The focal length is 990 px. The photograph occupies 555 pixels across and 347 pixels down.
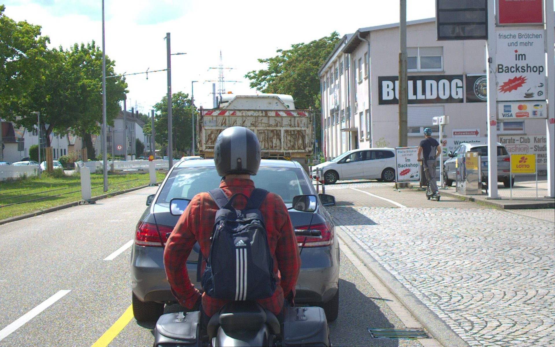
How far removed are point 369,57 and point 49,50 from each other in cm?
1902

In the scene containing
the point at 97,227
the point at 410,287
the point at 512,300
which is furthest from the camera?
the point at 97,227

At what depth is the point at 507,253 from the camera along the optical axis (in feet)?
46.0

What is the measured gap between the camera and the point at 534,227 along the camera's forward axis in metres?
17.8

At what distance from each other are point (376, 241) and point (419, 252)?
182cm

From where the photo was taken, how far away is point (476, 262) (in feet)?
43.5

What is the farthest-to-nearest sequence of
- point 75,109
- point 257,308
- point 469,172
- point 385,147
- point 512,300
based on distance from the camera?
1. point 75,109
2. point 385,147
3. point 469,172
4. point 512,300
5. point 257,308

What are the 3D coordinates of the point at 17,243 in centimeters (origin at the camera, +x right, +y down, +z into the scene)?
(-453, 128, 1738)

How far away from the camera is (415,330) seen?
879 cm

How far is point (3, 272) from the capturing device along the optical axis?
1309 centimetres

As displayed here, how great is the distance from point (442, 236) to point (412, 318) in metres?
7.71

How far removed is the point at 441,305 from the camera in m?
9.81

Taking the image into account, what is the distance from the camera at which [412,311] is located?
9.80 metres

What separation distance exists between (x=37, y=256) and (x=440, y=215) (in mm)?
10110

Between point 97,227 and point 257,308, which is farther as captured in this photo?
point 97,227

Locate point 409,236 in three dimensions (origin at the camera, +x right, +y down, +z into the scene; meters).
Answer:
(2.35, 1.16, 17.41)

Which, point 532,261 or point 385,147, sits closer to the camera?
point 532,261

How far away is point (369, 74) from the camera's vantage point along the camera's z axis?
2196 inches

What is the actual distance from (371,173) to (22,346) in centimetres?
3904

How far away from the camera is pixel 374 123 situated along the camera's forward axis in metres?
52.8

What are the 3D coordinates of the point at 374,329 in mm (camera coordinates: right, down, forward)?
(875, 1405, 8783)

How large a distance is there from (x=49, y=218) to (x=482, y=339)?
17281 millimetres

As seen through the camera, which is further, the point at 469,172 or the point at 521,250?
the point at 469,172
